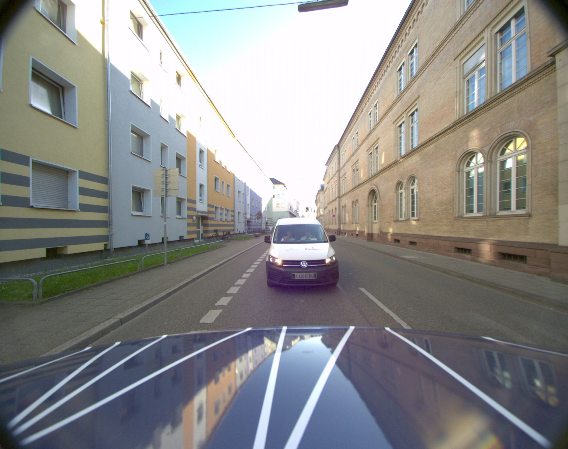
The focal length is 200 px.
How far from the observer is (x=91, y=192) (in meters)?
7.20

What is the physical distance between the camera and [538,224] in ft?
18.9

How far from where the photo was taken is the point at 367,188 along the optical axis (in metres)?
19.5

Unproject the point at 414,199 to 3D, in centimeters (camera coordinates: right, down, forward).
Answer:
(807, -170, 1242)

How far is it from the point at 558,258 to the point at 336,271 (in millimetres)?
5648

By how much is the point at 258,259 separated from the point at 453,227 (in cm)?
901

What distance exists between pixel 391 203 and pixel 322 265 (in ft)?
41.9

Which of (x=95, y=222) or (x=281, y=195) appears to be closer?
(x=95, y=222)

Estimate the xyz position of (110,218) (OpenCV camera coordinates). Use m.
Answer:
(-6.91, -0.34, 7.91)

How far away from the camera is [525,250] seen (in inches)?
238

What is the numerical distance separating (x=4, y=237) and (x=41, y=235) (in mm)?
768

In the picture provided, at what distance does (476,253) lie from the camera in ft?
25.1

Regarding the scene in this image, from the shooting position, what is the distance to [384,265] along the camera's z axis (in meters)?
8.51

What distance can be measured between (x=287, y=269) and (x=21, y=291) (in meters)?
5.93

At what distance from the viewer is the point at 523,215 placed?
630cm

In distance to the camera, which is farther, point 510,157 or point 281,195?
point 281,195

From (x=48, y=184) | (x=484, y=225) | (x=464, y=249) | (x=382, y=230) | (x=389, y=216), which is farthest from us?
(x=382, y=230)

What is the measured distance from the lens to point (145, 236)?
9.70 metres

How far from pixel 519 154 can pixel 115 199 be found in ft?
48.3

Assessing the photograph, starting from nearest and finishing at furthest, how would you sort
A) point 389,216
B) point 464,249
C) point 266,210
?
point 464,249 → point 389,216 → point 266,210

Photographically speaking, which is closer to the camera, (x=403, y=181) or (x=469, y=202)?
(x=469, y=202)

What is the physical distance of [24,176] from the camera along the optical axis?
5298mm

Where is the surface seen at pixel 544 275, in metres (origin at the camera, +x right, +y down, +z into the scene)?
(7.23, 1.37, 5.57)
